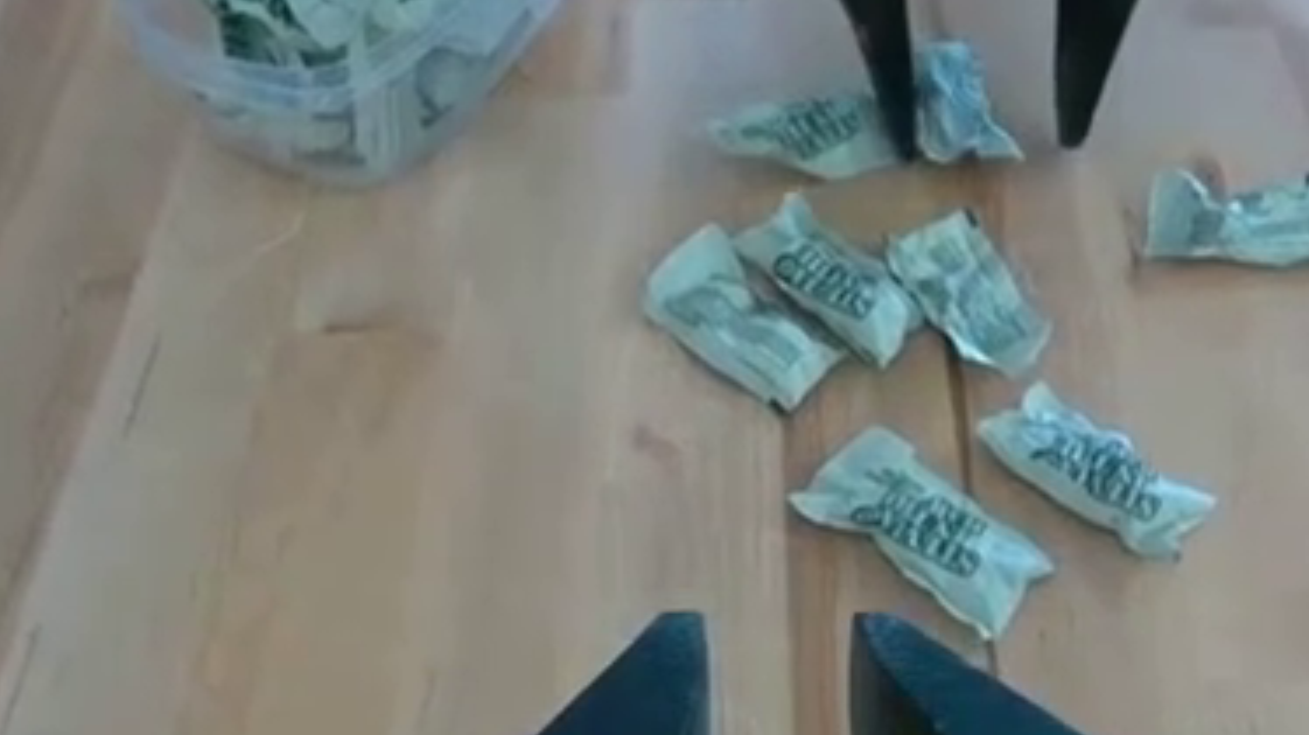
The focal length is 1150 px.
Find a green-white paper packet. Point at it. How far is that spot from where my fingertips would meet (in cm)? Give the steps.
Where the fingertips would meet: at (802, 677), depth ≈ 10.9 cm
Green-white paper packet: at (883, 498), depth ≈ 26.9 cm
Ahead = object depth - fingertip depth = 26.9 - 10.9 = 16.0 cm
Right of the fingertips ≈ 3.5 cm
Down from the fingertips ≈ -1.5 cm
Total distance = sqrt(ahead^2 + right^2 + down^2) = sqrt(16.0^2 + 3.5^2 + (-1.5)^2) = 16.4 cm
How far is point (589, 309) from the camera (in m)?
0.307
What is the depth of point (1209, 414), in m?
0.285
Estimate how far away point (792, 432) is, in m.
0.285
